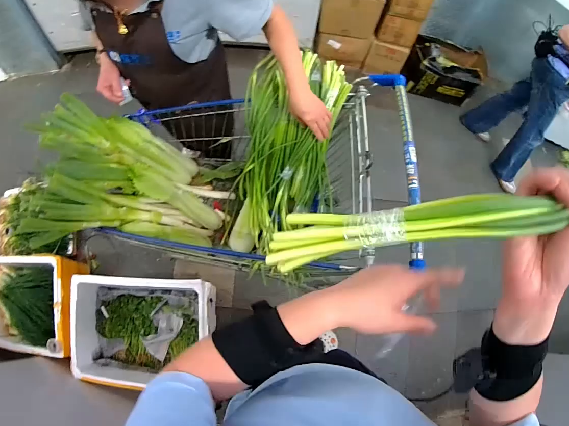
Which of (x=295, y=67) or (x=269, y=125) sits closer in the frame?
(x=295, y=67)

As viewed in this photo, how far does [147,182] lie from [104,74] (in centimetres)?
32.6

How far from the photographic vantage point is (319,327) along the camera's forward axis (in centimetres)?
34.4

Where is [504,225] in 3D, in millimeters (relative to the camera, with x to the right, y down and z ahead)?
(165, 10, 194)

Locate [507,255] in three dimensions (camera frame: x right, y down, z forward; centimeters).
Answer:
(18.9, 3.6, 21.7)

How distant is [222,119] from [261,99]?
16.7cm

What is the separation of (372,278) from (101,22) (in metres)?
0.769

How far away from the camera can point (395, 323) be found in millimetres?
324

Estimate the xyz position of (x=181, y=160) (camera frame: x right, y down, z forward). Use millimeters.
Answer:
(-336, -175, 990)

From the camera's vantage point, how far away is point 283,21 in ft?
2.140

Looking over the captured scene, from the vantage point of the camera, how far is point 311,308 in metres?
0.352

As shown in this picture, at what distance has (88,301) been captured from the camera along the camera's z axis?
1.133 meters

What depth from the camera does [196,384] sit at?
311 millimetres

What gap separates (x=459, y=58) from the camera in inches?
76.71

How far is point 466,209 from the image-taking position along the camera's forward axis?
198 millimetres

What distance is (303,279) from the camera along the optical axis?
32.76 inches

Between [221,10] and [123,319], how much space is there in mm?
1299

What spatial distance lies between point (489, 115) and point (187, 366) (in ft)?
7.762

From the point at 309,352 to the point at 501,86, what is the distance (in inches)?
109.64
